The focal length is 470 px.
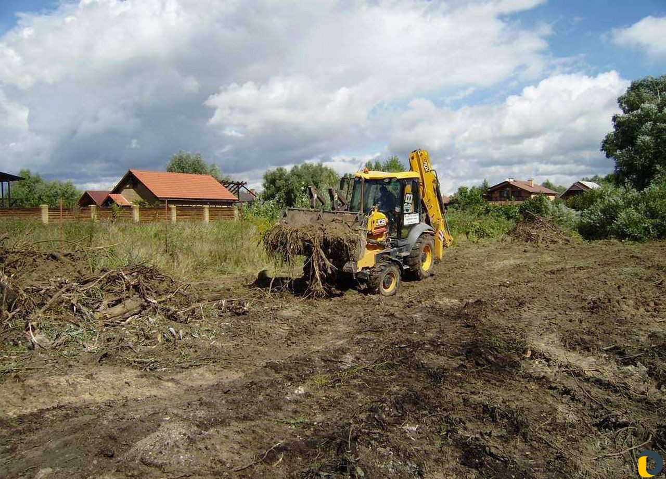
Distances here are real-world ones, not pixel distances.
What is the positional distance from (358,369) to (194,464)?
2.27 m

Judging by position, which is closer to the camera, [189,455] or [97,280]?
[189,455]

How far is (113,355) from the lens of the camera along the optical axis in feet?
18.6

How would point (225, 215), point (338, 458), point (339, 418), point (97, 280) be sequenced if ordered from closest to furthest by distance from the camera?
point (338, 458) < point (339, 418) < point (97, 280) < point (225, 215)

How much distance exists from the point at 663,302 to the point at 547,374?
14.0ft

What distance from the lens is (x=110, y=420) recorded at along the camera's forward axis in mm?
3988

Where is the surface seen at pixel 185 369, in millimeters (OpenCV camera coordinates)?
(-1687, 1491, 5375)

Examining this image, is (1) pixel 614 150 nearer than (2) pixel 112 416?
No

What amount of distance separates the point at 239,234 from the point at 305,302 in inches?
215

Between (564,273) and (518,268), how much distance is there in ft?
3.98

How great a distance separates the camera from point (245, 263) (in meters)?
12.5

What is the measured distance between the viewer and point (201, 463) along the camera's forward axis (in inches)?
133

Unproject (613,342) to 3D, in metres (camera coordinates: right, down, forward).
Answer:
(3.63, 1.34, 6.09)

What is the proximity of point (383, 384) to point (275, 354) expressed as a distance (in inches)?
65.5

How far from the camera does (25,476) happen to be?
10.5ft

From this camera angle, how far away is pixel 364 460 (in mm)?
3406

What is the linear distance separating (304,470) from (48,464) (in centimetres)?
182

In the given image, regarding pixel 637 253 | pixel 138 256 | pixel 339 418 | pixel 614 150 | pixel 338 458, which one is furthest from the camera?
pixel 614 150

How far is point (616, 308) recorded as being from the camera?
763 centimetres

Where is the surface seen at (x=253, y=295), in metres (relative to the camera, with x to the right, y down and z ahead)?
(-1.51, 1.07, 8.87)

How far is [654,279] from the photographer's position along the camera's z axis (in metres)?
9.66

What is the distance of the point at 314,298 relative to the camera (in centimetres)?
870
